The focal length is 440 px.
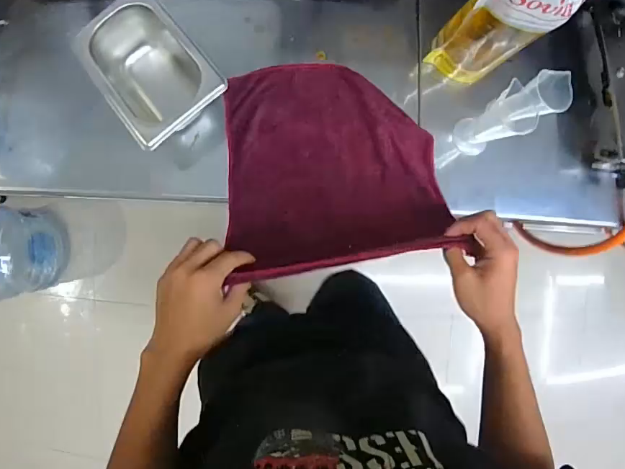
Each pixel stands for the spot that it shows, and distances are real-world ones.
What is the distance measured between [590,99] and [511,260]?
1.228 ft

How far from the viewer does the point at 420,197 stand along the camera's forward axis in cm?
52.7

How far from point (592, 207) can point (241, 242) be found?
51.0 cm

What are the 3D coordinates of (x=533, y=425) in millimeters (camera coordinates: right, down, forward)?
(228, 201, 389)

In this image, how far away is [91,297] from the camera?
1.308 meters

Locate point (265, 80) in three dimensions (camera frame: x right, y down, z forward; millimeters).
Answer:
(-58, -187, 516)

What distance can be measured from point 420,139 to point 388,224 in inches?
4.42

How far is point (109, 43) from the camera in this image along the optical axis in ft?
1.437

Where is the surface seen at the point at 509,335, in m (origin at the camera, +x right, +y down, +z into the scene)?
(0.195, 0.102, 0.403)

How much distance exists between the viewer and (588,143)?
23.01 inches

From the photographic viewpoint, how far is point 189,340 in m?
0.379

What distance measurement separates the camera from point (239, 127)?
0.513 metres

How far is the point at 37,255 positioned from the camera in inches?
41.08

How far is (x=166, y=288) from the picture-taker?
0.402m

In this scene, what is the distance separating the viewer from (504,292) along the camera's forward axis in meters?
0.405
